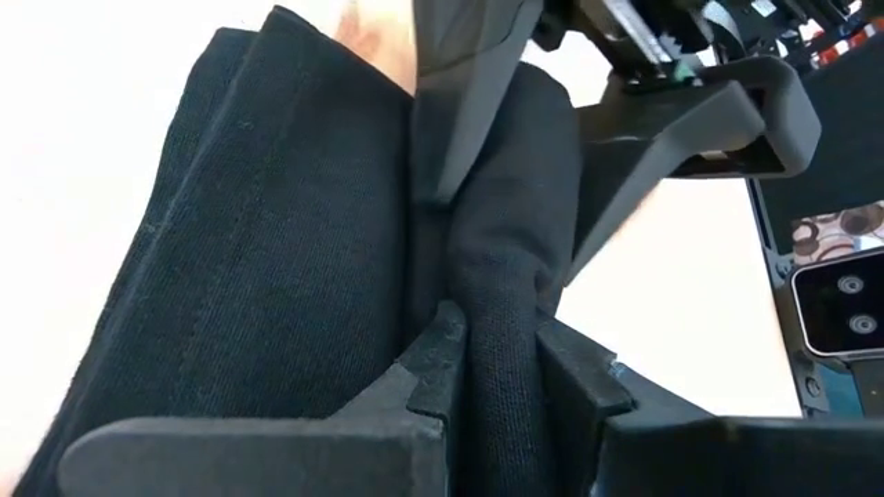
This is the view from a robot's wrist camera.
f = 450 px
1. where's the black napkin at (249, 249) from the tool tip, lateral vertical and depth
(Unit: centimetres)
Left 5.3 centimeters / up 2.3 centimeters / back 0.4 centimeters.
